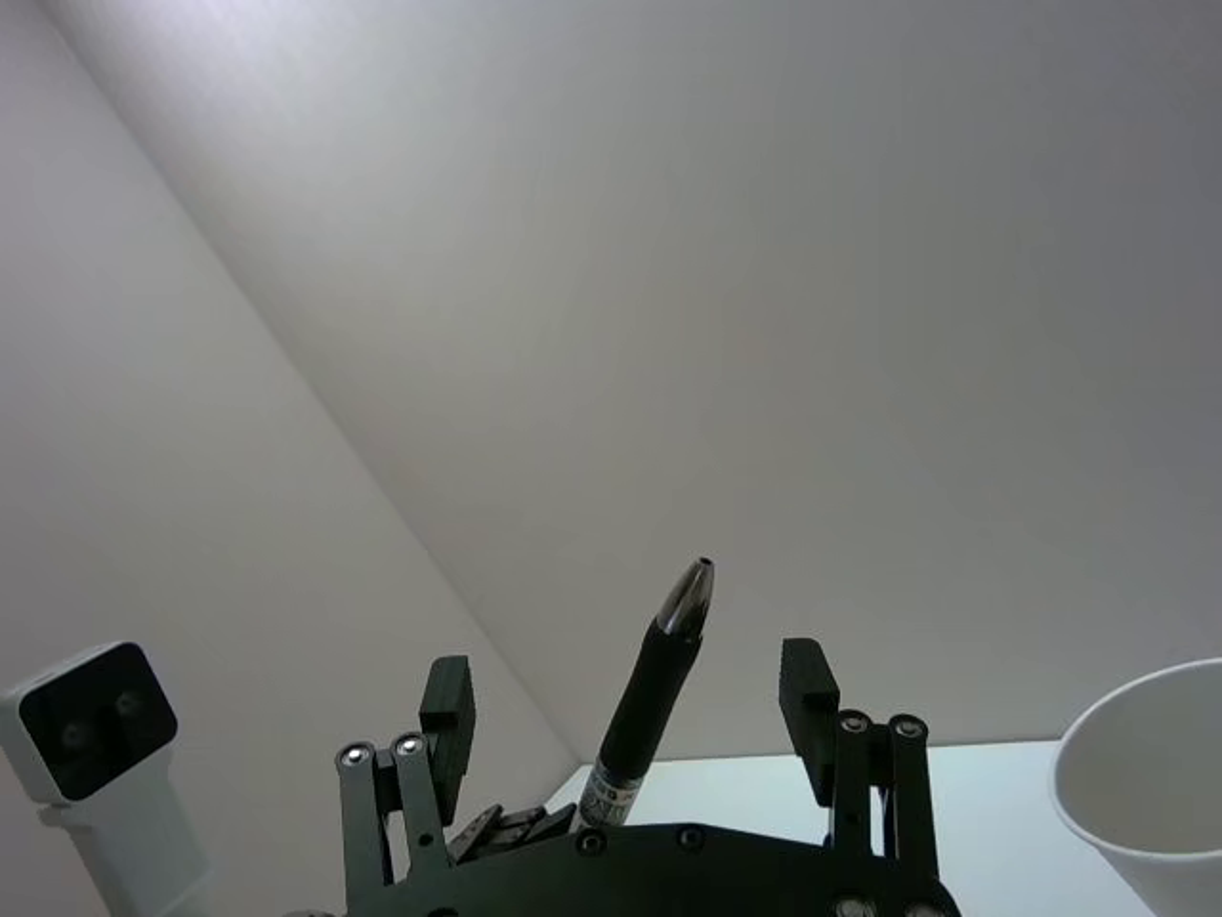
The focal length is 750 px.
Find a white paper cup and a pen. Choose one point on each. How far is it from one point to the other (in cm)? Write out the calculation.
White paper cup: at (1138, 759), depth ≈ 26.3 cm
Pen: at (673, 639), depth ≈ 14.8 cm
Offset across the image ≈ 18.9 cm
Depth offset = 26.3 - 14.8 = 11.5 cm
Distance = sqrt(offset across the image^2 + depth offset^2) = sqrt(18.9^2 + 11.5^2) = 22.1 cm
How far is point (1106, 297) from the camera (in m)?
0.314
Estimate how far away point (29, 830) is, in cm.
56.8
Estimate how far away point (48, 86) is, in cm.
77.2
